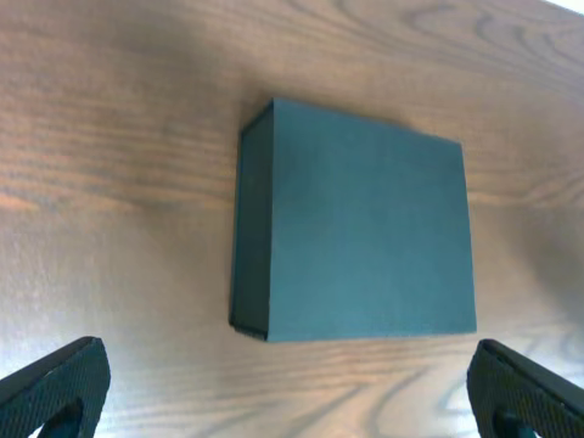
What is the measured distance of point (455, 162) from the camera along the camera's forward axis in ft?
1.242

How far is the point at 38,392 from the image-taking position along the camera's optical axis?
0.227 feet

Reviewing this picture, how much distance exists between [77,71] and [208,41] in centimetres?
12.2

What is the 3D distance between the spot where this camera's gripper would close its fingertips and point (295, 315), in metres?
0.190

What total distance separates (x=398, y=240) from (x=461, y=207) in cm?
8.6

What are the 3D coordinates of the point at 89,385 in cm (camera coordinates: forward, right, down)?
(8.7, -4.5, 3.7)

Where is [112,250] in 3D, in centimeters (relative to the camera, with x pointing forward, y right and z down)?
(31.4, -14.4, 2.5)

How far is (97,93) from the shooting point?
12.85 inches

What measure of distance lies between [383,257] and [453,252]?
7.9 cm

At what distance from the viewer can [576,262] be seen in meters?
0.588

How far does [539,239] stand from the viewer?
1.828 feet

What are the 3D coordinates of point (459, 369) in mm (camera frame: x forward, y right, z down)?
(457, 193, 174)

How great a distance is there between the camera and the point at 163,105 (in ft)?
1.146

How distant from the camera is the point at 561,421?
2.56 inches

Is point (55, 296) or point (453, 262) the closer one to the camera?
point (55, 296)

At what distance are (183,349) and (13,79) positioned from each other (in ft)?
0.827

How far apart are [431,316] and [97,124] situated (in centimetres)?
32.1

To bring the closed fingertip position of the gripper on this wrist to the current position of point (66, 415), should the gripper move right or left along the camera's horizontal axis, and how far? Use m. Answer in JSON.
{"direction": "left", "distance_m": 0.045}

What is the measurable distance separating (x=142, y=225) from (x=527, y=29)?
65.2 cm

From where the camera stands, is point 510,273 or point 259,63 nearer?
point 259,63

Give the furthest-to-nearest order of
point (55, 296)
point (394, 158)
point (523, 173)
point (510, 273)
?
point (523, 173) → point (510, 273) → point (394, 158) → point (55, 296)

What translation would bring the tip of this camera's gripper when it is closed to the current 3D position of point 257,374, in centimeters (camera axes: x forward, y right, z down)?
(25.7, -2.9, 10.5)

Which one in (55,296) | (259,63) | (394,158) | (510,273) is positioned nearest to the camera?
(55,296)

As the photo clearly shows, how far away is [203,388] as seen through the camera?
1.082ft

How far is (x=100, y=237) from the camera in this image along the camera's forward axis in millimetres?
312

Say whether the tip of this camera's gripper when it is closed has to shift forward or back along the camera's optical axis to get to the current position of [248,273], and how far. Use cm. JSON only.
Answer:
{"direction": "forward", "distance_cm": 22.6}
